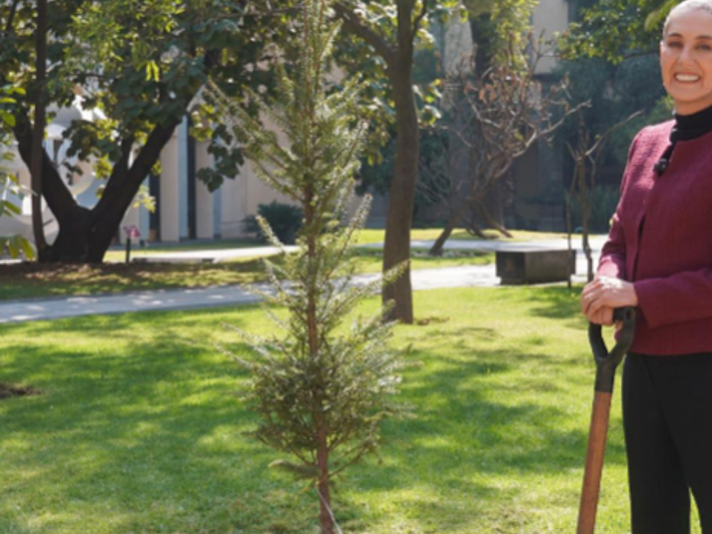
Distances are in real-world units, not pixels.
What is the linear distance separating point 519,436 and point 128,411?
2.88m

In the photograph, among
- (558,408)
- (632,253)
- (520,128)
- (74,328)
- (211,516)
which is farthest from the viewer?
(520,128)

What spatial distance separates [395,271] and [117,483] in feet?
9.16

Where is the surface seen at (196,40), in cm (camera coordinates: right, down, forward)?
(-222, -313, 1721)

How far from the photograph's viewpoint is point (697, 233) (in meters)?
3.42

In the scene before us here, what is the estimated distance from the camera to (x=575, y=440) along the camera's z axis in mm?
7661

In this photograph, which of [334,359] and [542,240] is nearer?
[334,359]

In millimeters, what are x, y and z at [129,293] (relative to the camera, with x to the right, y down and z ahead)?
(-3545, 412, 19379)

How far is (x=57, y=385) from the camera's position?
402 inches

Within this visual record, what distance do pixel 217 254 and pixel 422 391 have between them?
21294mm

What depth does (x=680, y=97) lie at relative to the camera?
345cm

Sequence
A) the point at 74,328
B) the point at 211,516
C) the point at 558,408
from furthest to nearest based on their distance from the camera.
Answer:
1. the point at 74,328
2. the point at 558,408
3. the point at 211,516

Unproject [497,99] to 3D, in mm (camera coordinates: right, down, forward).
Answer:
(3325, -3947, 29413)

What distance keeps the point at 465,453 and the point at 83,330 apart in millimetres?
7891

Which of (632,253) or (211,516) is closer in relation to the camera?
(632,253)

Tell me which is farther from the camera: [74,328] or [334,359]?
[74,328]

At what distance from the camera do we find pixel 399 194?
14202 mm

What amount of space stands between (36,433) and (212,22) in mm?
8411

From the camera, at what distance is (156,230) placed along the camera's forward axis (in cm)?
3870

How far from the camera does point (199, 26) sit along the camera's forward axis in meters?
16.2

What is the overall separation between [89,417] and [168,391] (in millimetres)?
1123

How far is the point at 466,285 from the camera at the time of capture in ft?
67.5

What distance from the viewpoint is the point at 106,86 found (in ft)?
60.1
